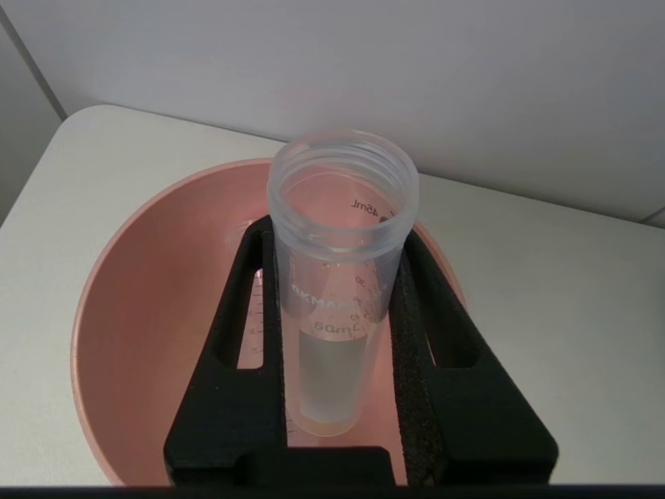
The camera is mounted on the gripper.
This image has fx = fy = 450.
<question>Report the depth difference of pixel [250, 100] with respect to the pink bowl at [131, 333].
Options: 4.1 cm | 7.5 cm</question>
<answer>7.5 cm</answer>
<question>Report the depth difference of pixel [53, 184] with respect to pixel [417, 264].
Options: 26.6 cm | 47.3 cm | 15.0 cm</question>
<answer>15.0 cm</answer>
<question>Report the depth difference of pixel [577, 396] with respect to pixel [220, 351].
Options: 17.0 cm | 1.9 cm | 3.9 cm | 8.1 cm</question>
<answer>17.0 cm</answer>
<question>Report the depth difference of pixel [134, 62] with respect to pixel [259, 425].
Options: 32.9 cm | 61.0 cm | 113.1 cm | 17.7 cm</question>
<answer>17.7 cm</answer>
